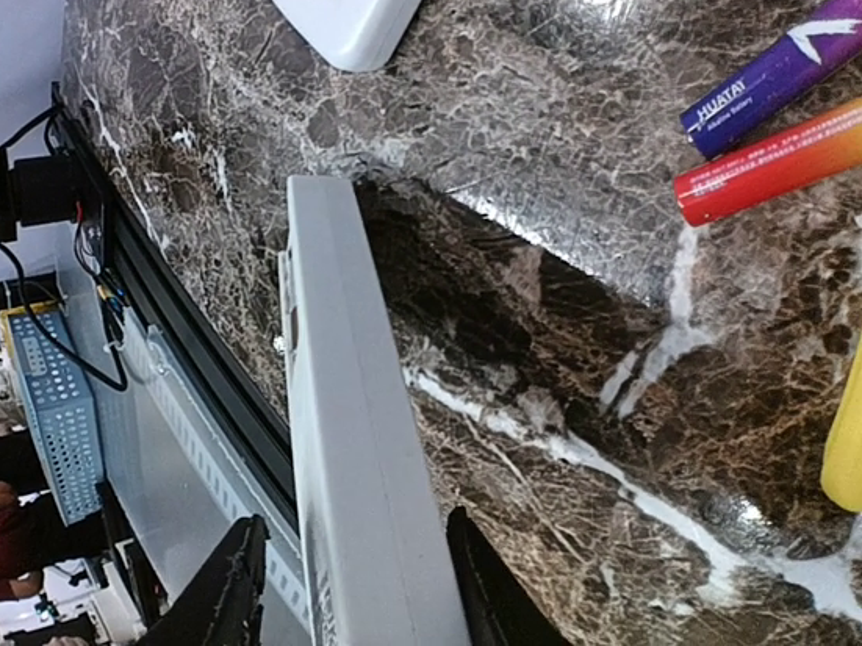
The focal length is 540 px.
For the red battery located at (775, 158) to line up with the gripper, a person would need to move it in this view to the left.
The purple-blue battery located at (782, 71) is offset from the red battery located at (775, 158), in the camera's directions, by 0.1 cm right, 1.4 cm up and 0.4 cm back.
